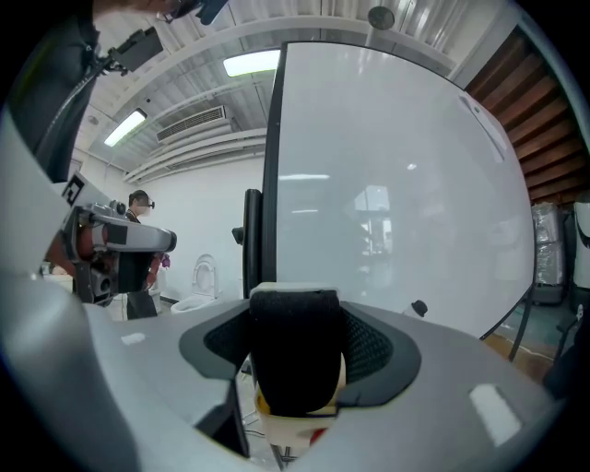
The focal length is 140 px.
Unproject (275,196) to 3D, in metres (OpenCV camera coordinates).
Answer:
(-0.027, -0.049, 0.174)

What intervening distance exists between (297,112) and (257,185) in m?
2.14

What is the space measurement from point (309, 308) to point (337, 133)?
229 millimetres

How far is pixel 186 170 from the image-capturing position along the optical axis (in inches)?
86.20

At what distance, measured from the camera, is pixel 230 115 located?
4.922ft

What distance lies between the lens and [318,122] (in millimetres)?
182

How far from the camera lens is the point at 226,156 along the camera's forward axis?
2.14 meters

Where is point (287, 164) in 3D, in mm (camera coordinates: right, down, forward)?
(-12, -95, 177)

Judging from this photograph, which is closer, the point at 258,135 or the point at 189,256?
the point at 258,135

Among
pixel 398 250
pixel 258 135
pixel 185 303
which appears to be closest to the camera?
pixel 398 250

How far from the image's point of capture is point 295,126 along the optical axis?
182mm

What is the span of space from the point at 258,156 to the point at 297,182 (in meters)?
2.46

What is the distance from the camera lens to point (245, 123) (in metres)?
1.82

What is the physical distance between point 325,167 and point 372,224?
97 mm

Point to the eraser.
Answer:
(295, 347)

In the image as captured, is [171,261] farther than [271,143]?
Yes

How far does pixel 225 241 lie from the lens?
6.668 feet

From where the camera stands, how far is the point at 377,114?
18.0cm
